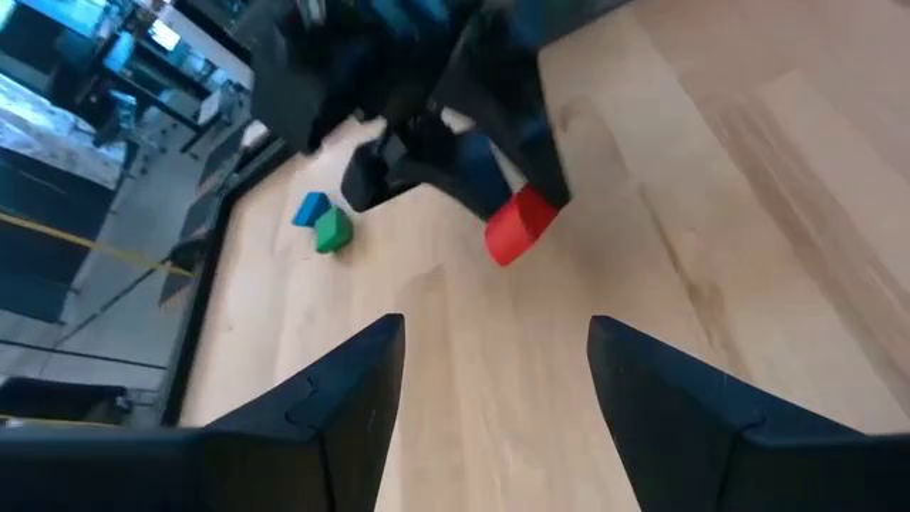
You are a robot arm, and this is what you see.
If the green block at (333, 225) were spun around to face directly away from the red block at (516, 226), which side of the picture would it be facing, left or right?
left
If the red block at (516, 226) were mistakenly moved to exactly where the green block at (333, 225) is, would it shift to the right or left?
left
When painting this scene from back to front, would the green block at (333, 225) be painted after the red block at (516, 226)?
no
